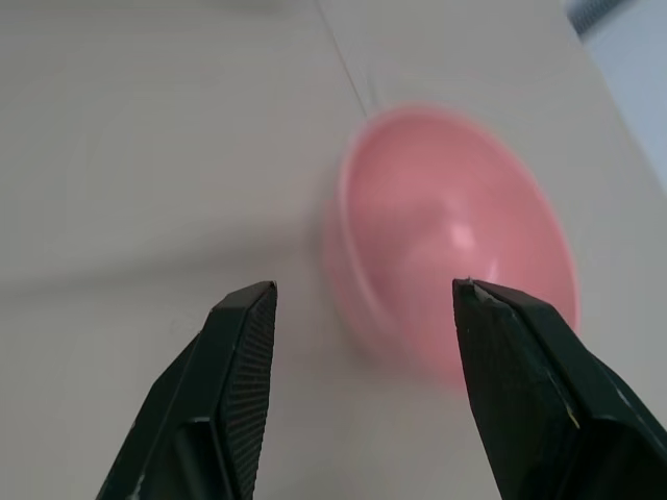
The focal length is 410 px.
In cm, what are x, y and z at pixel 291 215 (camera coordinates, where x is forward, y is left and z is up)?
(21.0, 1.9, 1.8)

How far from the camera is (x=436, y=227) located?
241 mm

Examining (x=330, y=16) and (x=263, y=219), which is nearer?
(x=263, y=219)

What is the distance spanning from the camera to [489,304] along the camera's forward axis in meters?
0.079

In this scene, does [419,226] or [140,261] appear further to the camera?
[419,226]

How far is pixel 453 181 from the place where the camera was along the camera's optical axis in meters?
0.249

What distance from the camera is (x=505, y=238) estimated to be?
0.254m

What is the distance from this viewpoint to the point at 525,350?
6.6 cm

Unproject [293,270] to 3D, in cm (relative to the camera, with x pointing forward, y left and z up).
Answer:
(19.8, 1.7, -1.0)

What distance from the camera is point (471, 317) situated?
8.9cm

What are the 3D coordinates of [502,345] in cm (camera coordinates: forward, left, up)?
(7.2, -3.1, -1.7)

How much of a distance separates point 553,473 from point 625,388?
0.017m

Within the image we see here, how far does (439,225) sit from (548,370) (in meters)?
0.185

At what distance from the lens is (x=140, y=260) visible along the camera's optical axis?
16.8cm

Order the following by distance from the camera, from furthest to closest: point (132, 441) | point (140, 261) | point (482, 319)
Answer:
point (140, 261), point (482, 319), point (132, 441)

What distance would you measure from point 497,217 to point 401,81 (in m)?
0.123

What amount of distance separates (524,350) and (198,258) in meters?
0.146

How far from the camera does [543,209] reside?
0.267 m

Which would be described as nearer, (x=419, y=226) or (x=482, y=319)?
(x=482, y=319)

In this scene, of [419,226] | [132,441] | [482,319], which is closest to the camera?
[132,441]

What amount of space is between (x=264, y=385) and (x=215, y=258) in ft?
0.359

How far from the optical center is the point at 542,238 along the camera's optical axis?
10.24 inches
